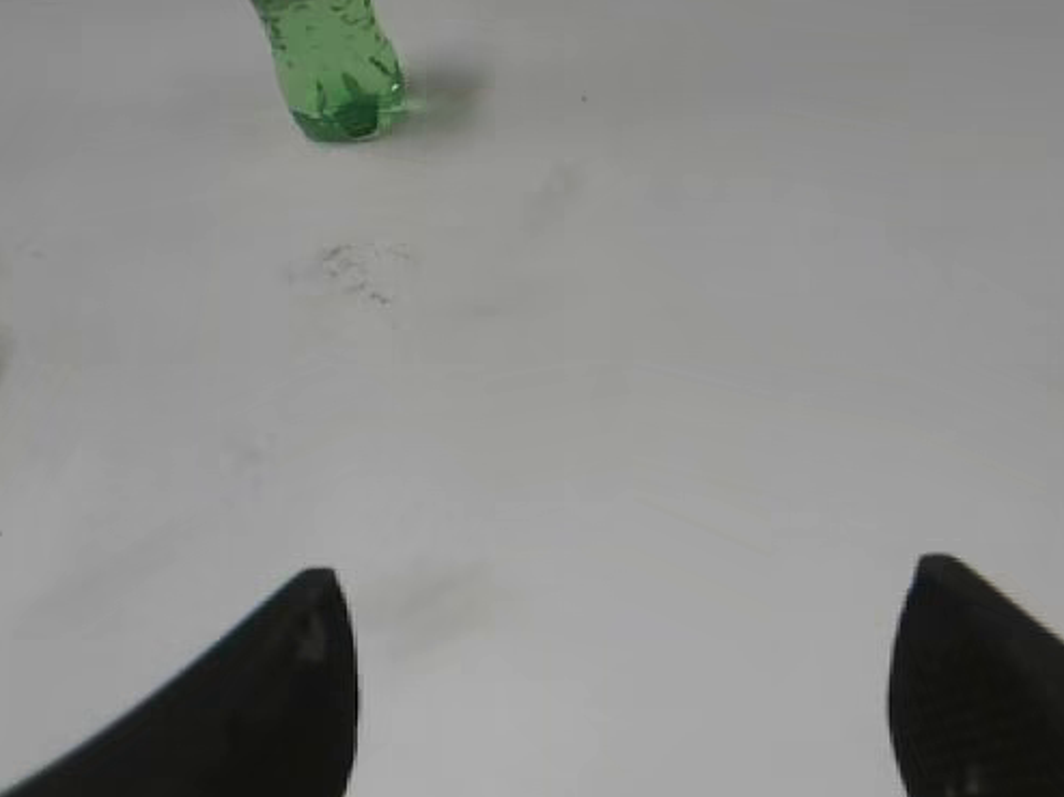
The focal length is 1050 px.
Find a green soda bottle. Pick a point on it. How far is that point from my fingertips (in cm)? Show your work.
Where the fingertips would meet: pixel (628, 650), depth ≈ 12.1 cm
Green soda bottle: pixel (326, 48), depth ≈ 50.0 cm
Forward = object depth - fingertip depth = 50.0 - 12.1 = 37.9 cm
Right of the fingertips ≈ -14.6 cm
Down from the fingertips ≈ -20.4 cm
Distance = √(forward² + right² + down²) = √(37.9² + (-14.6)² + (-20.4)²) = 45.5 cm
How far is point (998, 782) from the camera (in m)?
0.096
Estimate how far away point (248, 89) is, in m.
0.567
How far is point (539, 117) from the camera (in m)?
0.538
